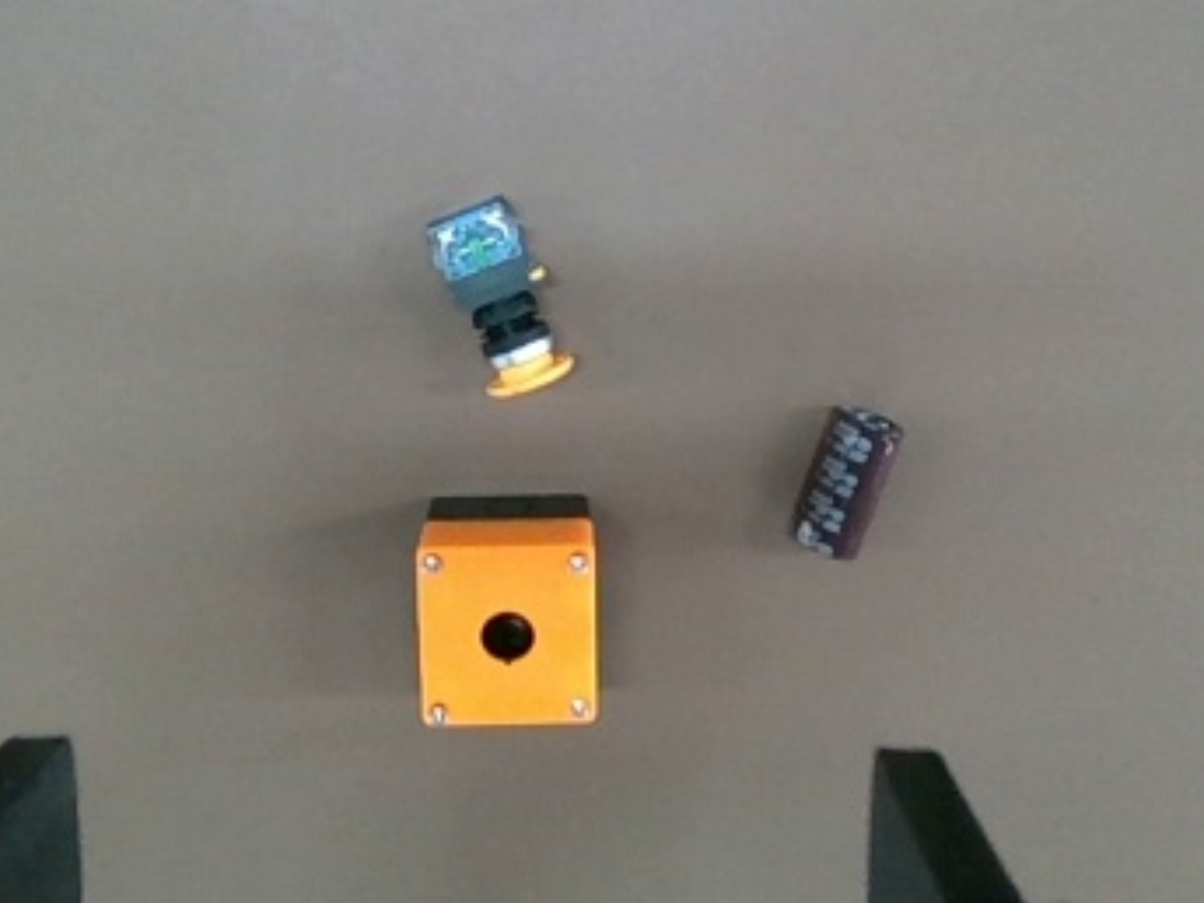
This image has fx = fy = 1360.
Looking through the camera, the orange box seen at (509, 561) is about 54 cm away.
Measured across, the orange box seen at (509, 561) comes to 7 cm.
